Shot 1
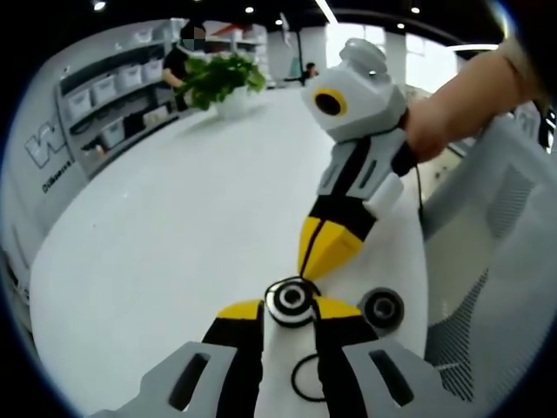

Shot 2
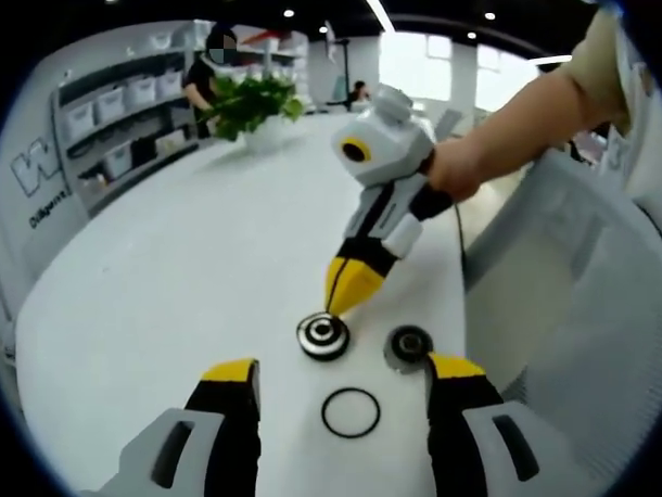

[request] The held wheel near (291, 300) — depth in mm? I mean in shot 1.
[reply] 133
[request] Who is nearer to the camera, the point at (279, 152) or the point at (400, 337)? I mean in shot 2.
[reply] point at (400, 337)
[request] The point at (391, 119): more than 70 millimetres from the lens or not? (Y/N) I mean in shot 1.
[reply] Y
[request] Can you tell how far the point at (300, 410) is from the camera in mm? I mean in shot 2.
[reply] 148
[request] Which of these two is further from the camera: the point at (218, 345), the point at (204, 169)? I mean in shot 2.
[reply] point at (204, 169)
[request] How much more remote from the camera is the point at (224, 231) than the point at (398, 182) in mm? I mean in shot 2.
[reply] 161
